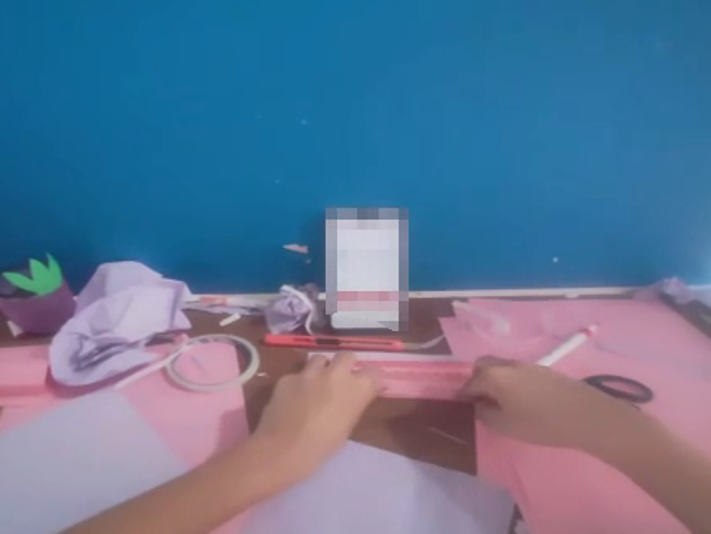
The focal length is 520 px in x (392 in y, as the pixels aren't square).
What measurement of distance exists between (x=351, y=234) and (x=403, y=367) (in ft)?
0.605

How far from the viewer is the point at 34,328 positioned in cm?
54.1

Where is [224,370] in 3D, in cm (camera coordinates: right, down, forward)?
(-13.1, 13.7, 50.1)

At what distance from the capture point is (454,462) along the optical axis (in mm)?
408

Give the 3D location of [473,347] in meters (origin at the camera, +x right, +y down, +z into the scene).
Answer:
(0.120, 0.111, 0.537)

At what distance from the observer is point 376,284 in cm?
53.0

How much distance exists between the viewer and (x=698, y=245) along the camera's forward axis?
1.942 feet

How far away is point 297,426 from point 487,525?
163mm

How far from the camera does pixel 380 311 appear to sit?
0.528 meters

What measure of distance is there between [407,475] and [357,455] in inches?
1.67

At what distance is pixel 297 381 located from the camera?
402 millimetres

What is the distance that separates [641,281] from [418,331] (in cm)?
27.8

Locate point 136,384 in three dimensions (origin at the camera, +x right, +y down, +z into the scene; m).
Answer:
(-0.212, 0.150, 0.479)

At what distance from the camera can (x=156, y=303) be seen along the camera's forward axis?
51.3cm

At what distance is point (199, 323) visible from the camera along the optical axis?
0.576 metres

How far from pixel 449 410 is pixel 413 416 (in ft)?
0.113

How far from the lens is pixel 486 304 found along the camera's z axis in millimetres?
617

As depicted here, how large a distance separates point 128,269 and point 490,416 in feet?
1.349
